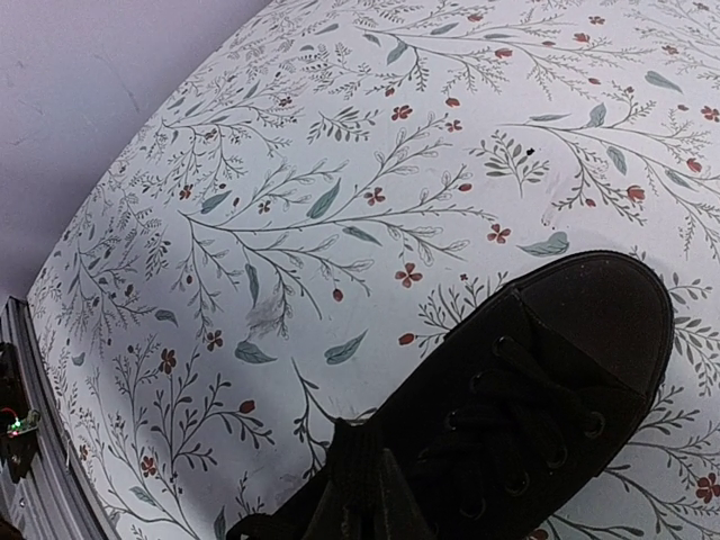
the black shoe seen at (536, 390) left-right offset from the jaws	Right by 5.7 cm.
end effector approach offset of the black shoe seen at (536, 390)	2.4 cm.
